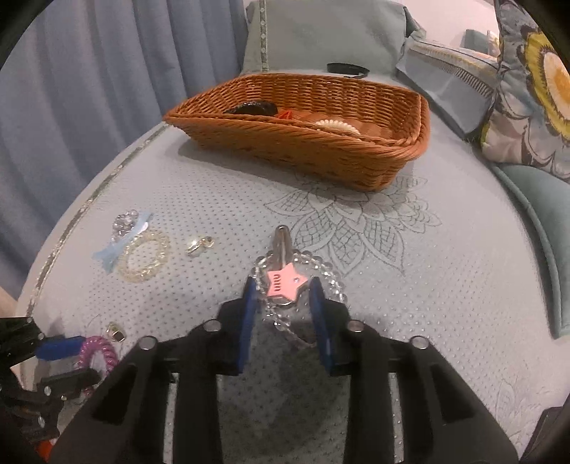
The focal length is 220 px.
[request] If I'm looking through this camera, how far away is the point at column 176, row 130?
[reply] Estimated at 34.4 cm.
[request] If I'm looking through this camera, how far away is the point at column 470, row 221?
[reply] Estimated at 15.4 cm.
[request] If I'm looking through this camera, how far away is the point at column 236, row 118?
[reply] Estimated at 16.5 cm.
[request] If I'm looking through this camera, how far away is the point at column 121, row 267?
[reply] Estimated at 15.1 cm.
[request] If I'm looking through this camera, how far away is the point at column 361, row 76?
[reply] Estimated at 60.8 cm.
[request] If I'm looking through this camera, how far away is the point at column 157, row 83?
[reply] Estimated at 51.6 cm.
